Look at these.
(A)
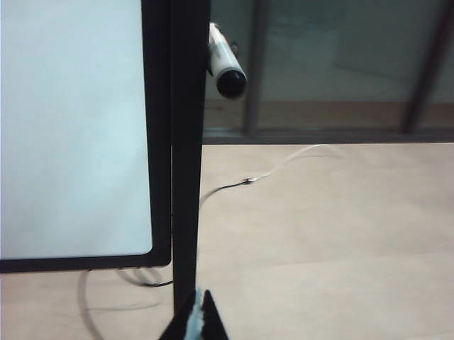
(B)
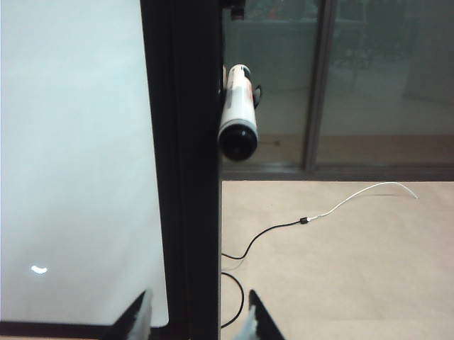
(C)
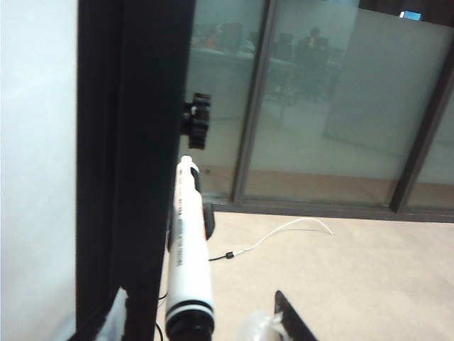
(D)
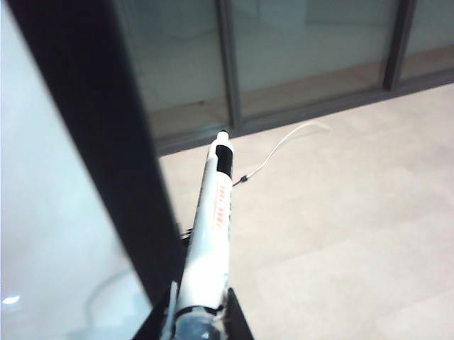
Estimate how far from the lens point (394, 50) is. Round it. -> 72 inches
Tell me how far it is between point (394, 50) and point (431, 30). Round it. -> 10 inches
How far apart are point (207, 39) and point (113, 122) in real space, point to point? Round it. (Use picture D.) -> 60 inches
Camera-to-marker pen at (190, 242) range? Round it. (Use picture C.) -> 5 inches
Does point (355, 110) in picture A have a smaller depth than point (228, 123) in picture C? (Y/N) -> N
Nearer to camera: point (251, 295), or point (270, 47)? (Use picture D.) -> Point (251, 295)
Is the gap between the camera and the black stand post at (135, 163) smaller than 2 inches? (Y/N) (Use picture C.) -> N
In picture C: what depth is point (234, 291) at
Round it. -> 52 inches
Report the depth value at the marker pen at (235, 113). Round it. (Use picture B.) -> 5 inches
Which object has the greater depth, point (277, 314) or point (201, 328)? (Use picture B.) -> Point (277, 314)
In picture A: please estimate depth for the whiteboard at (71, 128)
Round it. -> 8 inches
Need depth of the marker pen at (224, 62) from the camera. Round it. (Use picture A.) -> 6 inches
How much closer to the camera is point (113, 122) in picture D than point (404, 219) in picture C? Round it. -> 74 inches
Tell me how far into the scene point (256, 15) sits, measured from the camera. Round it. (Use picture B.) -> 56 inches
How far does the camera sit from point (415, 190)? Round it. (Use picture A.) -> 67 inches
